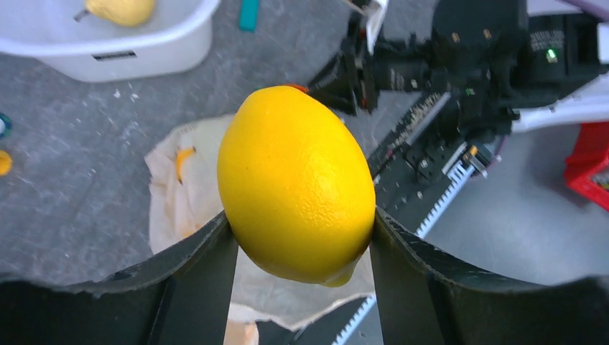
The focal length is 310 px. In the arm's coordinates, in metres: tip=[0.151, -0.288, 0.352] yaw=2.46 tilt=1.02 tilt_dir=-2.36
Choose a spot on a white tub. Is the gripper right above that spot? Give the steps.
White tub: pixel (98, 52)
Where the gripper would land: (305, 212)
Error right in the picture ≈ -0.194 m
Error up in the picture ≈ 0.174 m
Picture right, in the arm's axes = (cos(yaw), sin(yaw)) = (cos(2.46), sin(2.46)) = (-0.777, 0.630)
Picture up, in the arm's axes = (-sin(yaw), cos(yaw)) = (-0.630, -0.777)
Move = error right * picture right + error up * picture up = -0.194 * (-0.777, 0.630) + 0.174 * (-0.630, -0.777) = (0.041, -0.257) m
Target = tip + move = (0.151, -0.288) + (0.041, -0.257) = (0.192, -0.545) m
Distance to move = sqrt(0.041^2 + (-0.257)^2) = 0.260 m
Lined up (within 0.02 m)? 0.260 >= 0.02, so no
